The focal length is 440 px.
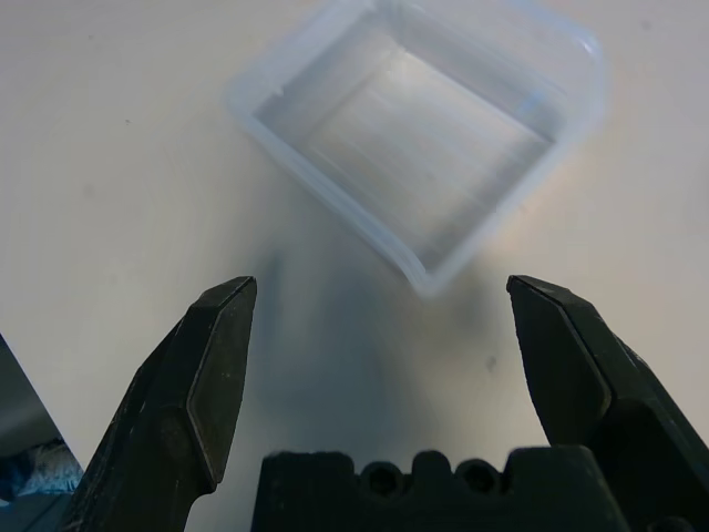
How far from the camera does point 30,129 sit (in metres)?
0.24

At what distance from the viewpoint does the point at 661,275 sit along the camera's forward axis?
15.8 cm

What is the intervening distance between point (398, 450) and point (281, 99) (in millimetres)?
167

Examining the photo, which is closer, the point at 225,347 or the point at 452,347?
the point at 225,347

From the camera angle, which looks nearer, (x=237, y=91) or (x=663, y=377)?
(x=663, y=377)

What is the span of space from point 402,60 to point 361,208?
0.266 feet

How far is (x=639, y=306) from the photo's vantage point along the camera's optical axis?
15.6 cm

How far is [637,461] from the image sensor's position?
7.4 cm

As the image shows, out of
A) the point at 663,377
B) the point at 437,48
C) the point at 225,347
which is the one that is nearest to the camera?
the point at 225,347

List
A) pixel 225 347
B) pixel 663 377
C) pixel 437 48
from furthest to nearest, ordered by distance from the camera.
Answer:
1. pixel 437 48
2. pixel 663 377
3. pixel 225 347

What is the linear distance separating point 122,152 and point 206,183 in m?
0.05

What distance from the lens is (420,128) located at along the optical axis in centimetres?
19.6

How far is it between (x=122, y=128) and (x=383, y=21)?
5.74 inches

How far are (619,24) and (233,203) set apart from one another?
0.19 metres

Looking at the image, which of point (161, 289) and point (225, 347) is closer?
point (225, 347)

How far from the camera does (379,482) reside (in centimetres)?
6.3

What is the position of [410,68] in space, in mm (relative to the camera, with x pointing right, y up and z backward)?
(30, 94, -208)

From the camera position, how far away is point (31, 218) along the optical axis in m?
0.21

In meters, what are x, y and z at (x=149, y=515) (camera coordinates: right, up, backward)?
(-0.031, -0.039, -0.066)

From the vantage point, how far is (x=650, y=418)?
7.2 centimetres

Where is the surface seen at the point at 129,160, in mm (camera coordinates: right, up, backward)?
(-110, 53, -219)

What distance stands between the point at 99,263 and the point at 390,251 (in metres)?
0.13

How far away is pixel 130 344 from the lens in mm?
183
